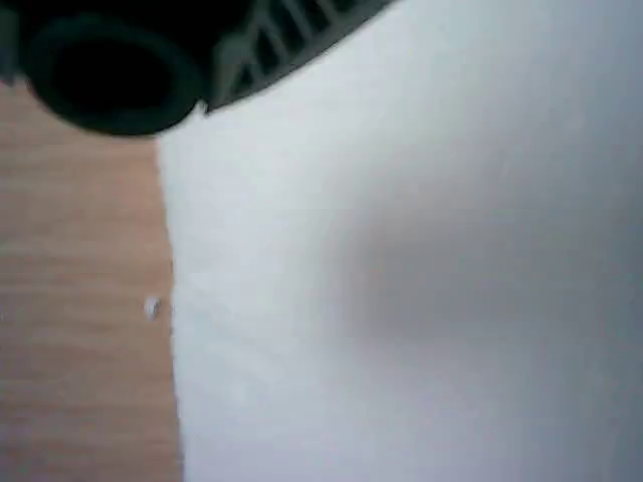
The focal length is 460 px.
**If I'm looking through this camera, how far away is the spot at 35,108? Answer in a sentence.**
From where the picture was taken, the spot at 35,108 is about 18.7 centimeters away.

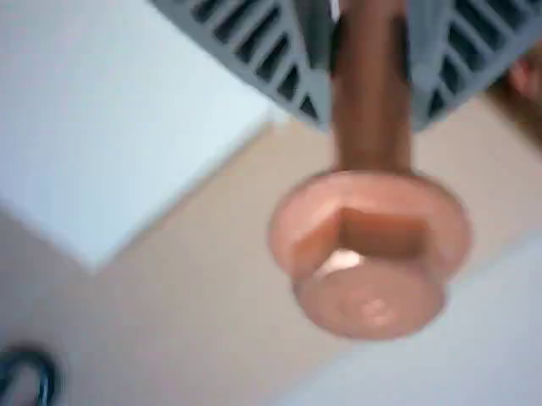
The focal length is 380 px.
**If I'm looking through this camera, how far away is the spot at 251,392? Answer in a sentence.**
From where the picture was taken, the spot at 251,392 is about 31.1 centimeters away.

